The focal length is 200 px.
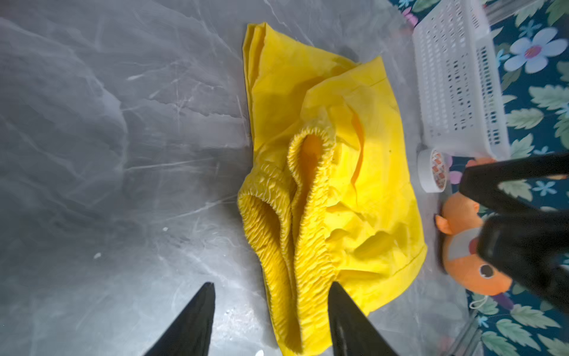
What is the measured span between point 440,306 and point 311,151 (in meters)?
0.503

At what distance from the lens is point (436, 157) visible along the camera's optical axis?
451 millimetres

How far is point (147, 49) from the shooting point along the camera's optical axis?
0.154 meters

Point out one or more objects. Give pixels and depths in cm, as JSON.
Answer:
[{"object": "waistband", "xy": [311, 215], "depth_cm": 14.4}]

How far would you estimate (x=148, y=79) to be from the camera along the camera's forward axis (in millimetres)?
153

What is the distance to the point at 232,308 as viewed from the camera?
170 millimetres

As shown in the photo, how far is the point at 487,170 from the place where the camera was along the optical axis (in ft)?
0.344

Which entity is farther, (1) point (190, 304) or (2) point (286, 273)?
(2) point (286, 273)

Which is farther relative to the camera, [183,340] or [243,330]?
[243,330]

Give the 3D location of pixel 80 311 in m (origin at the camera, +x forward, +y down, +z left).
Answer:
(0.119, 0.074, 0.116)

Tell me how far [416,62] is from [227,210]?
0.548 m

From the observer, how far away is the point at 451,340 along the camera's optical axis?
0.433m

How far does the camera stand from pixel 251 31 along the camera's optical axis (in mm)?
206

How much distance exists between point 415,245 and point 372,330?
0.878ft

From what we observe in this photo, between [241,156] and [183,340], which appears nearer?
[183,340]

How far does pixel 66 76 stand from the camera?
127mm

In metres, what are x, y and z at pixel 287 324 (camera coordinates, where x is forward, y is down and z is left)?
(0.169, 0.115, -0.013)

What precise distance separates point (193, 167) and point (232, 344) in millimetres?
142
